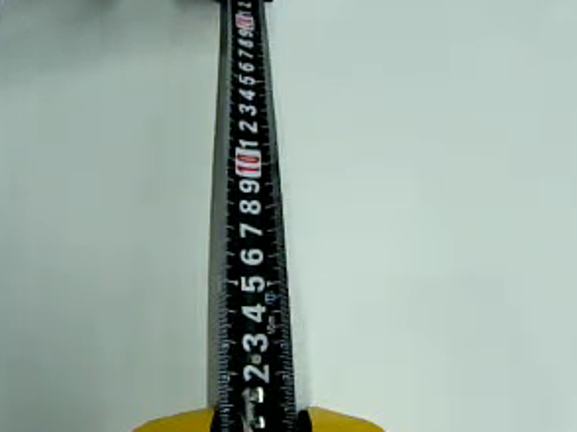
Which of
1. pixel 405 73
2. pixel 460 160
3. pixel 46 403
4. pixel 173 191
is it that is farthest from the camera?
pixel 405 73

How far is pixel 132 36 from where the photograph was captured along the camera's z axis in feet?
0.70

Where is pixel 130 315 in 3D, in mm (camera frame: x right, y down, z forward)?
(-57, 36, 140)

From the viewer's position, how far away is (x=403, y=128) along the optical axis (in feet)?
0.64

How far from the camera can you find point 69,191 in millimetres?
161

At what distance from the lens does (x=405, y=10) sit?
24.8 cm

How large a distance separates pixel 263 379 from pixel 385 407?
4.9 cm

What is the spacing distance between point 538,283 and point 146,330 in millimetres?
166

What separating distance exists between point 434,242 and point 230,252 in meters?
0.09

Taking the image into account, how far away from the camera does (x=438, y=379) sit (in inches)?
5.51

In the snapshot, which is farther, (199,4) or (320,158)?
(199,4)

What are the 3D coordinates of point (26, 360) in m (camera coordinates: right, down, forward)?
(-0.096, 0.055, 0.126)

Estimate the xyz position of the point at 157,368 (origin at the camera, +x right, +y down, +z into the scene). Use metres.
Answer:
(-0.045, 0.053, 0.133)

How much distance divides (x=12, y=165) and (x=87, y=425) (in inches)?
4.85

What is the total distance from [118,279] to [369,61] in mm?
170

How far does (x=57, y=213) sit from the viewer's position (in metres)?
0.16

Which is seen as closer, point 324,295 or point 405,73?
point 324,295

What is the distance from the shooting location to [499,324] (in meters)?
0.15

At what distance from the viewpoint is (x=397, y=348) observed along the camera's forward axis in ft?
0.47

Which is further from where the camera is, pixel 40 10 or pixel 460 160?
pixel 40 10

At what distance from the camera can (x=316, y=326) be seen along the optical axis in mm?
146

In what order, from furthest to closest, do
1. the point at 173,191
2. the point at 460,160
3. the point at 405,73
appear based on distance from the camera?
the point at 405,73 > the point at 460,160 > the point at 173,191

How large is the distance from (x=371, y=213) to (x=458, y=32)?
0.16 meters
